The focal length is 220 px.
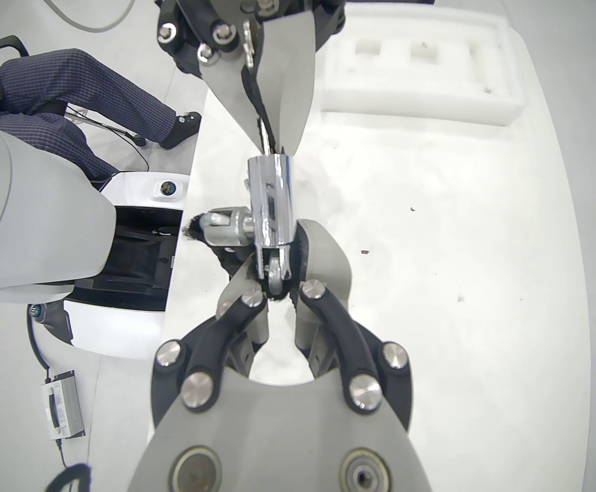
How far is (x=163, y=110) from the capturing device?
3.313 feet

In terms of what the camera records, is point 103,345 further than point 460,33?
Yes

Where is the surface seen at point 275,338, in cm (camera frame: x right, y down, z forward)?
(-1.6, 13.7, 30.3)

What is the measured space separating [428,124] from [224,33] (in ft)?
1.232

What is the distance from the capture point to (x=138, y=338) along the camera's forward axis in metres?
0.612

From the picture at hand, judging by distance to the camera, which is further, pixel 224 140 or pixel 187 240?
pixel 224 140

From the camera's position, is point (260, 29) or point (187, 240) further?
point (187, 240)

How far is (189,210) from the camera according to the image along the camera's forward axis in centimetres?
37.1

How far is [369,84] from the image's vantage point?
320 millimetres

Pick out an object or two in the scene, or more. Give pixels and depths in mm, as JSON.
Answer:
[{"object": "table", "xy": [442, 209], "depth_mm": 308}, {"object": "keyhole", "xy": [267, 155], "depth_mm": 88}, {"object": "foam tray", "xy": [419, 99], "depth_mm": 316}, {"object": "chrome lock", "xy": [272, 200], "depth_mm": 89}]

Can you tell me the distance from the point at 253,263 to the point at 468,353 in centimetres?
32.3

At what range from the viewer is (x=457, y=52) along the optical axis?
321 millimetres

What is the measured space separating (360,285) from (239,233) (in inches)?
9.66

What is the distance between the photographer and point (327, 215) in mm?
332

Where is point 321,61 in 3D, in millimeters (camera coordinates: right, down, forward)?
(65, -327, 395)

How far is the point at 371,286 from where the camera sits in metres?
0.300

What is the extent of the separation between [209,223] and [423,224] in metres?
0.308

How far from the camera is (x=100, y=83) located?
784 millimetres
